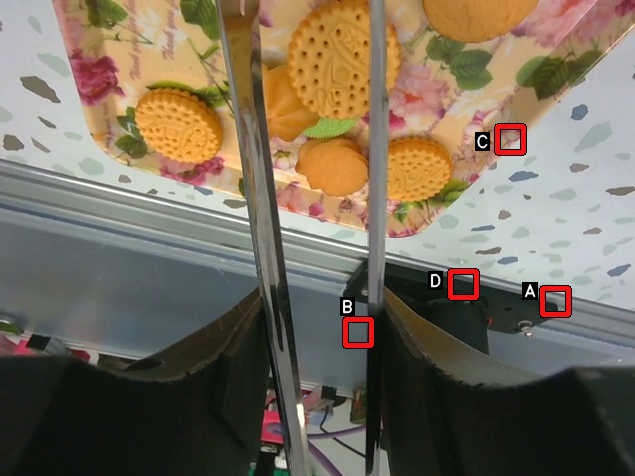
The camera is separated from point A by 0.371 metres.
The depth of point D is 0.353 metres.
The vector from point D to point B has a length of 0.179 metres.
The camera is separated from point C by 0.194 metres.
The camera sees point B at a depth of 0.492 metres.
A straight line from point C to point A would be 0.244 metres long.
